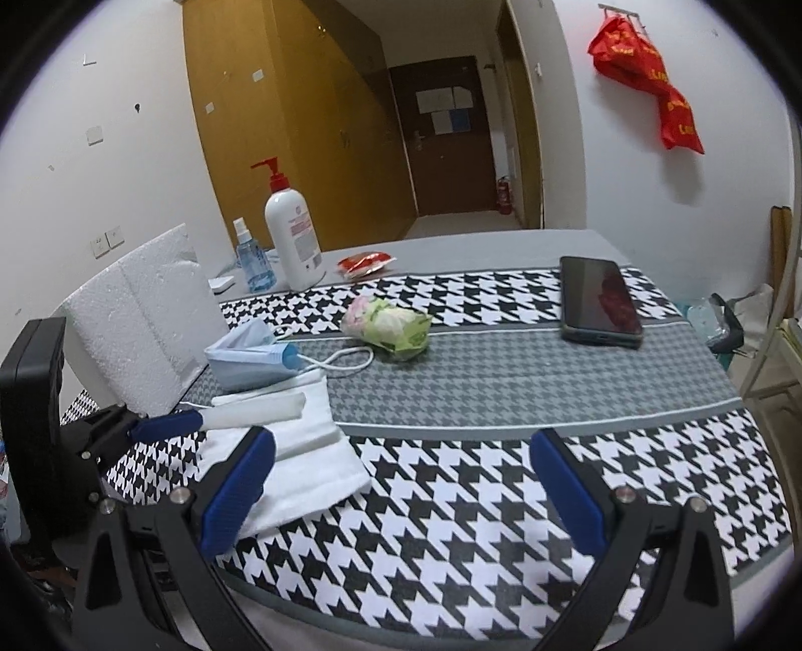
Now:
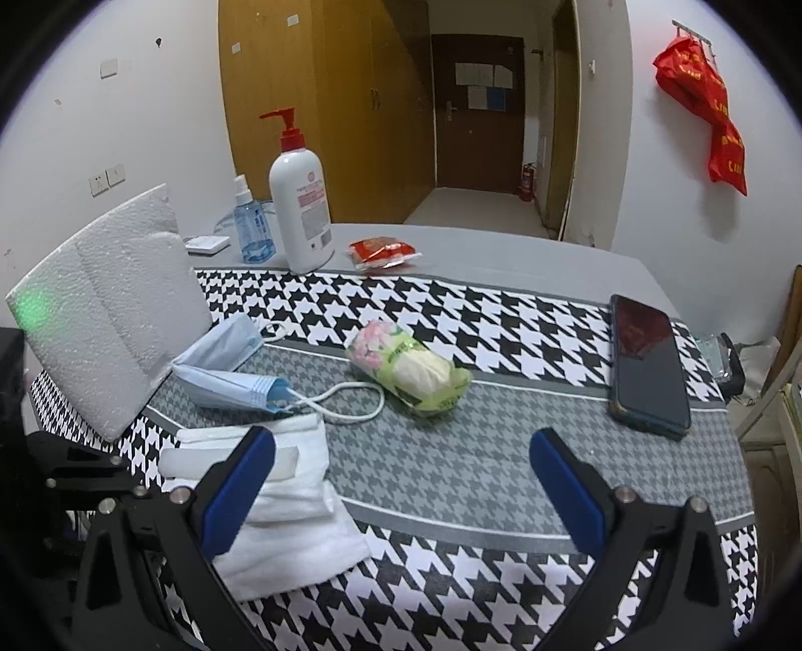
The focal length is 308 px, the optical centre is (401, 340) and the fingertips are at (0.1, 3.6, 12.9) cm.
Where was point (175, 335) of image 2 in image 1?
[201, 344]
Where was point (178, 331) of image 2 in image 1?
[203, 340]
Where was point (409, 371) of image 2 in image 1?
[386, 321]
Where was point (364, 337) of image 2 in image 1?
[351, 310]
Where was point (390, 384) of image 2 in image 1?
[375, 339]
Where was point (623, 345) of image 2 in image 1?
[571, 289]
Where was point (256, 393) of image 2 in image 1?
[274, 354]
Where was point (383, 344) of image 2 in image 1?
[365, 309]
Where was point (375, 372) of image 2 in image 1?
[362, 332]
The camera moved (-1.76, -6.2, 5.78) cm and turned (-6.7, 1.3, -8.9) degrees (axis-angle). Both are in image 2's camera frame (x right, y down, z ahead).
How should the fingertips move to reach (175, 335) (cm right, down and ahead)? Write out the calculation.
Match in image 1: (201, 344)
Lens distortion: too large to triangulate
Depth ≈ 23.5 cm
Right of the camera ≈ -21.6 cm
Down from the camera ≈ -0.5 cm
Offset = (right, down, depth) - fingertips = (-21.6, -0.5, 23.5) - (0.1, 3.6, 12.9) = (-21.7, -4.1, 10.6) cm
Between the fingers? no
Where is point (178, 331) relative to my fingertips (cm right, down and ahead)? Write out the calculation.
Match in image 1: (203, 340)
Lens distortion: too large to triangulate
Depth ≈ 23.9 cm
Right of the camera ≈ -21.4 cm
Down from the camera ≈ -0.9 cm
Offset = (right, down, depth) - fingertips = (-21.4, -0.9, 23.9) - (0.1, 3.6, 12.9) = (-21.5, -4.5, 11.0) cm
Between the fingers? no
